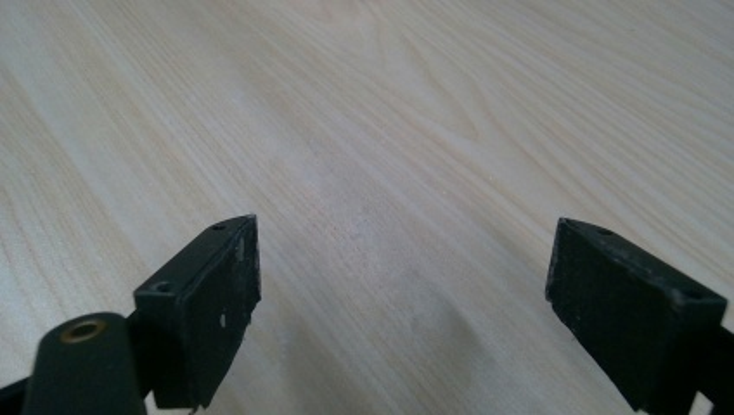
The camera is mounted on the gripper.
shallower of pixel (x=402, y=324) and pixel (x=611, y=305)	pixel (x=611, y=305)
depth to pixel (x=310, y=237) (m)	0.128
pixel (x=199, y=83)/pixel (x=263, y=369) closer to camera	pixel (x=263, y=369)
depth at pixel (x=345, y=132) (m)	0.150
